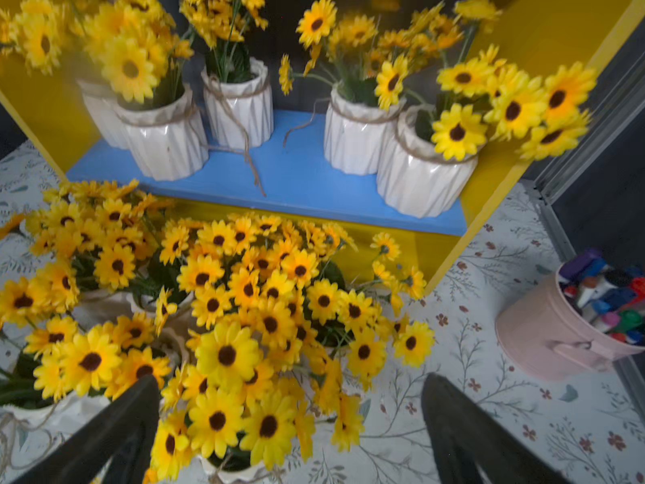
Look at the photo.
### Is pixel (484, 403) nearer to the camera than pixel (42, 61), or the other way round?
Pixel (42, 61) is nearer.

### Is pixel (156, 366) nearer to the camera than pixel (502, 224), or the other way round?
Pixel (156, 366) is nearer.

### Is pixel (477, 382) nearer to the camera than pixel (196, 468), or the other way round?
Pixel (196, 468) is nearer.

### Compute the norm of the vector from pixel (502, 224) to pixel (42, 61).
It comes to 65.9 cm.

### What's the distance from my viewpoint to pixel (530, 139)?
About 20.3 cm.

